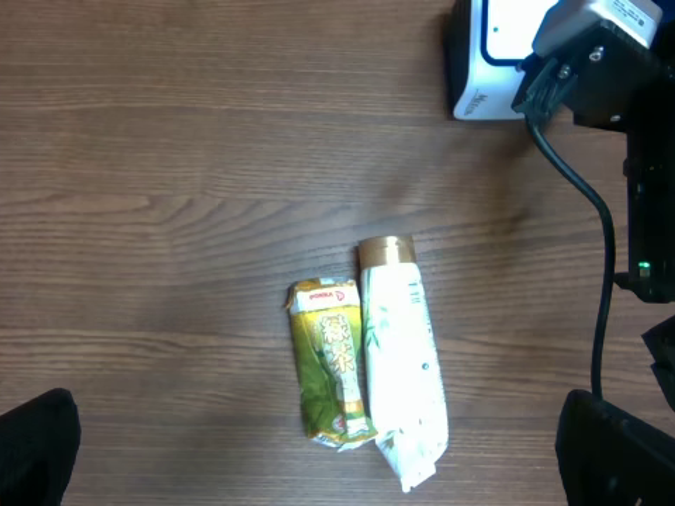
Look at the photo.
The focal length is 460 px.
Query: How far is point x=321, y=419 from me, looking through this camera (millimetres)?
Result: ~358 millimetres
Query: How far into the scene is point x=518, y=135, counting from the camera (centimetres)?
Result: ~46.5 centimetres
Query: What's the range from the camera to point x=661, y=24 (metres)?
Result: ~0.264 metres
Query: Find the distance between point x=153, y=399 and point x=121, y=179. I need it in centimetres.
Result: ~19.9 centimetres
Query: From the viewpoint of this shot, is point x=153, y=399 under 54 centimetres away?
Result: yes
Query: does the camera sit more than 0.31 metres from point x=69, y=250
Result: yes
